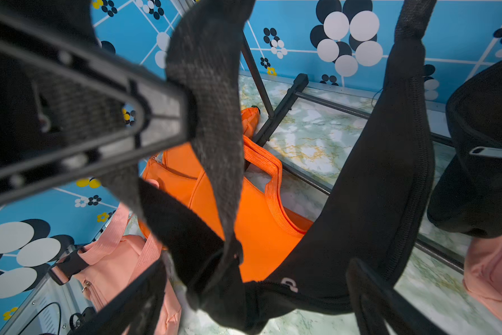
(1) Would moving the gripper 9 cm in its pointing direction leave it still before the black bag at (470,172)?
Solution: yes
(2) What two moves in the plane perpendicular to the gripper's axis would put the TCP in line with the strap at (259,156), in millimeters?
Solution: You'd move 14 mm to the right and 90 mm down.
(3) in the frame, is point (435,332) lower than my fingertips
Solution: Yes.
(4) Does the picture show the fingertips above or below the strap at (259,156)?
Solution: In the picture, the fingertips are below the strap at (259,156).
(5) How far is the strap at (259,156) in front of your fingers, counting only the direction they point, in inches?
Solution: Roughly 12.6 in ahead of the tips.
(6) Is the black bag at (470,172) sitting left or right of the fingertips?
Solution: Right, as far as I can tell.
